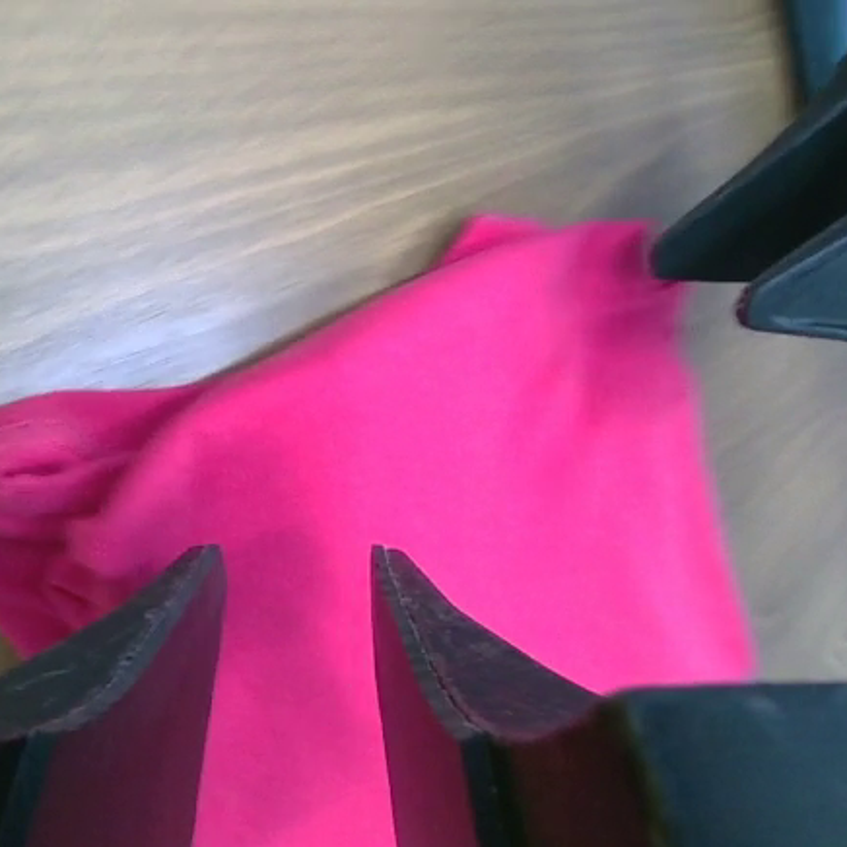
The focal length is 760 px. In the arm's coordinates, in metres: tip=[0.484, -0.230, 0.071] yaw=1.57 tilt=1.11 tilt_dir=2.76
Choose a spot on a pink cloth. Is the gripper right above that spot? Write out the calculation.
Pink cloth: at (490, 422)
Where the gripper would land: (179, 558)
Gap right in the image ~ 0.094 m
Gap up in the image ~ 0.040 m
Image right, in the arm's axes = (cos(yaw), sin(yaw)) = (cos(1.57), sin(1.57)) = (0.001, 1.000)
Image up, in the arm's axes = (-sin(yaw), cos(yaw)) = (-1.000, 0.001)
Move = gap right * image right + gap up * image up = 0.094 * (0.001, 1.000) + 0.040 * (-1.000, 0.001) = (-0.040, 0.094) m
Target = tip + move = (0.484, -0.230) + (-0.040, 0.094) = (0.444, -0.136) m
Length of the move = sqrt((-0.040)**2 + 0.094**2) = 0.102 m
Lined up (within 0.02 m)? 0.102 >= 0.02, so no
